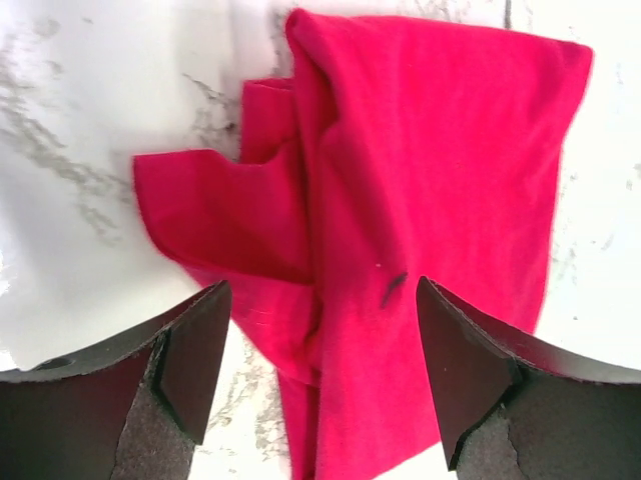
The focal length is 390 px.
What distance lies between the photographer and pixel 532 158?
0.671ft

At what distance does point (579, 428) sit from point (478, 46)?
16.9cm

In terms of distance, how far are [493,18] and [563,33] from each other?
0.269 feet

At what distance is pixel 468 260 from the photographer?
204mm

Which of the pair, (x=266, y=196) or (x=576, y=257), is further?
(x=576, y=257)

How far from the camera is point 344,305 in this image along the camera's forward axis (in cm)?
15.9

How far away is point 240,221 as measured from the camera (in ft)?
0.493

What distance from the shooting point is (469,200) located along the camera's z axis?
194 mm

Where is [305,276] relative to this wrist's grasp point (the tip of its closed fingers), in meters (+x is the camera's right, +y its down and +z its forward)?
(-0.007, -0.004, 0.014)

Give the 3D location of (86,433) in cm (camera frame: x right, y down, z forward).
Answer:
(-3.8, 3.0, 6.1)

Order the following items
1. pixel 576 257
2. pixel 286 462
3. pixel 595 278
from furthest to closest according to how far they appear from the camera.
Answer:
1. pixel 595 278
2. pixel 576 257
3. pixel 286 462

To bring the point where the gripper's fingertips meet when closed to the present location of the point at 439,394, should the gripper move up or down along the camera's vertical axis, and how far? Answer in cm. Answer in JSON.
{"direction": "down", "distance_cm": 2.8}

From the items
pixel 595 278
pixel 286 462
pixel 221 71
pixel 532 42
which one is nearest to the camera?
pixel 221 71

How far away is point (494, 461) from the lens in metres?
0.082

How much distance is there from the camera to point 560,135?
204mm

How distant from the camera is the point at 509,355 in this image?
7.8 cm

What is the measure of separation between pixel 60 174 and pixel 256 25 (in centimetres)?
9.3

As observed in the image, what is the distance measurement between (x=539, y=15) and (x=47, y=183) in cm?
29.6

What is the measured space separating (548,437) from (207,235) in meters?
0.125

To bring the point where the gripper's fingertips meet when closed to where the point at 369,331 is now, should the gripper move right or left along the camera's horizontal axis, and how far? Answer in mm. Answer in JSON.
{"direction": "right", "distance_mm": 20}

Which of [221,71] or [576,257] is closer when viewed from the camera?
[221,71]

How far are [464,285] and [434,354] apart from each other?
0.091m

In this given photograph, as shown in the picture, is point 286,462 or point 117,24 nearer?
point 117,24

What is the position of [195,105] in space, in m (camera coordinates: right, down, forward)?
(-0.050, -0.052, 0.150)

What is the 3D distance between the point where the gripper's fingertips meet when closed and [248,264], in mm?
31

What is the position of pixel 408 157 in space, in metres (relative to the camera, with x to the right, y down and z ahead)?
(0.034, -0.035, 0.164)

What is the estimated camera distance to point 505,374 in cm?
7.5
